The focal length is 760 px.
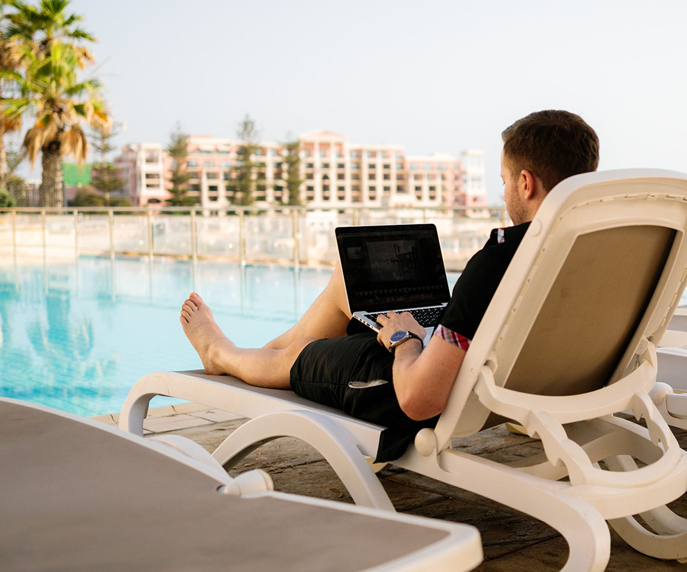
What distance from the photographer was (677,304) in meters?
1.63

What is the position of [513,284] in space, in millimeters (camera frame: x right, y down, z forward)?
(305, -3, 1361)

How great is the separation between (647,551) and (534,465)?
1.40 ft

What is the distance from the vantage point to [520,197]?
1.66 meters

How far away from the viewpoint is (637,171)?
4.53 feet

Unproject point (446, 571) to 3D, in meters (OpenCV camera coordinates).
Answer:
(0.11, 0.30, 0.80)

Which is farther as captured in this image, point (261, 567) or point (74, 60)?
point (74, 60)

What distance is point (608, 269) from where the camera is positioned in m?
1.46

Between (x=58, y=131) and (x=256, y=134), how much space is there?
1541 inches

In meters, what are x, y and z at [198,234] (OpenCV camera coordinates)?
(-2.47, -0.88, 12.92)

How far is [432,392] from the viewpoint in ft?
4.86

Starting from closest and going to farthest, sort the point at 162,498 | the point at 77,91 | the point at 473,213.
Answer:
the point at 162,498, the point at 473,213, the point at 77,91

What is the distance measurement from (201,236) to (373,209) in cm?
339

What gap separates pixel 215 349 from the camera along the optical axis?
2.41 meters

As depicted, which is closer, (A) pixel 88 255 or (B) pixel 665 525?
(B) pixel 665 525

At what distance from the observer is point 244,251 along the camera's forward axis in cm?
1229

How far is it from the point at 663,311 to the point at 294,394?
3.17 ft

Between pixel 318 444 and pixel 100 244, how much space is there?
13.4 m

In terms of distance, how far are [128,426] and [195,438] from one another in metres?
0.44

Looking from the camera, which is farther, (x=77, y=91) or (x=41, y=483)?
(x=77, y=91)

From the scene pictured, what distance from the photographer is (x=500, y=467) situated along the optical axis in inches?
56.9

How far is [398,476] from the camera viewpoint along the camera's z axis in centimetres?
240

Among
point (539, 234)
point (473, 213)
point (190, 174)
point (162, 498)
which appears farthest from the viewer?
point (190, 174)
